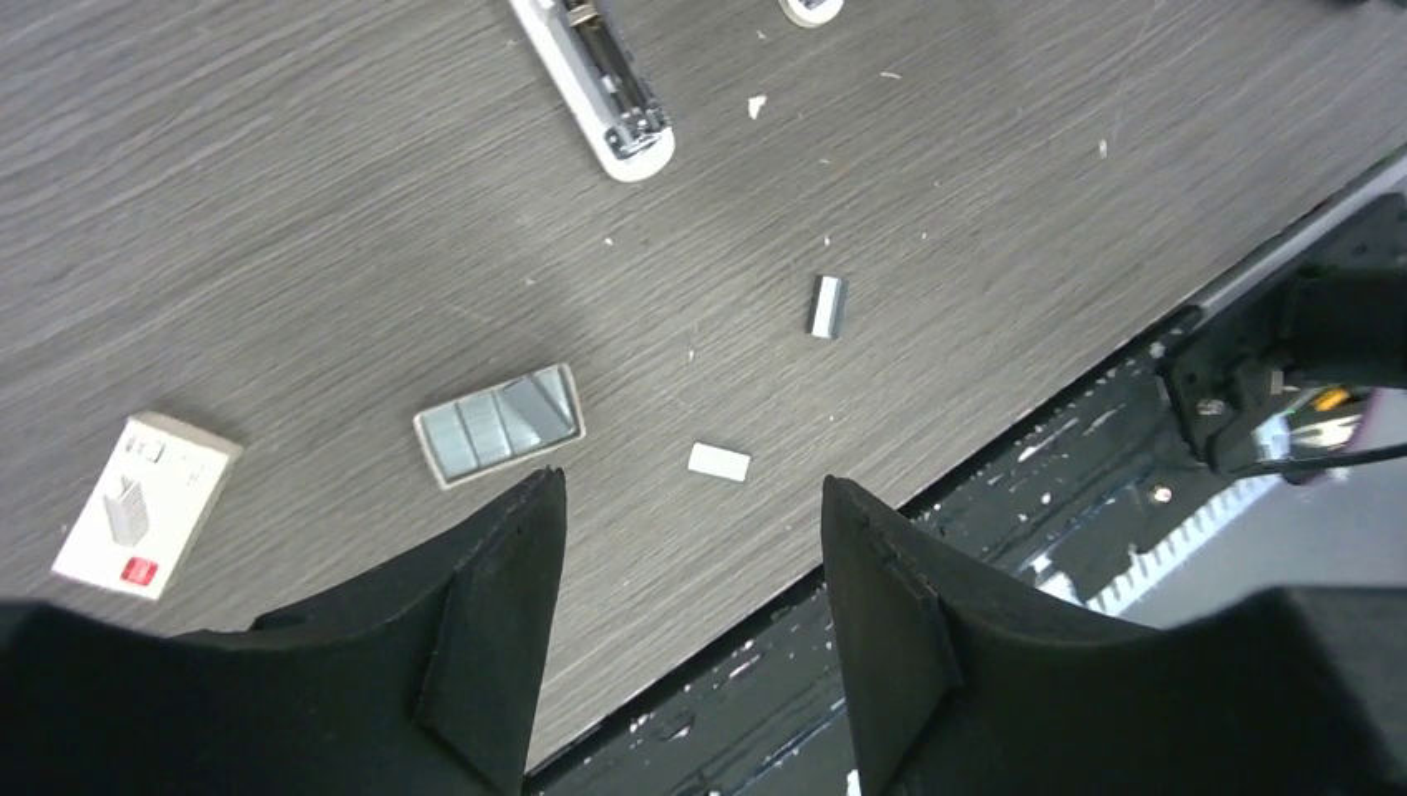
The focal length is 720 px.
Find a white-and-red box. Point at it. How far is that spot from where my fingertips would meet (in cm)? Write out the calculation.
Where the fingertips would meet: at (691, 488), depth ~ 14.9 cm
White-and-red box: at (163, 476), depth ~ 22.8 cm
Forward = object depth - fingertip depth = 22.8 - 14.9 = 7.9 cm
Right of the fingertips ~ -17.1 cm
Down from the fingertips ~ 0.6 cm
Straight-line distance = sqrt(forward**2 + right**2 + down**2) = sqrt(7.9**2 + (-17.1)**2 + 0.6**2) = 18.8 cm
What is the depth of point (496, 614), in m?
0.10
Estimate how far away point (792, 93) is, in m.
0.29
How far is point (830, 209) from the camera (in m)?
0.31
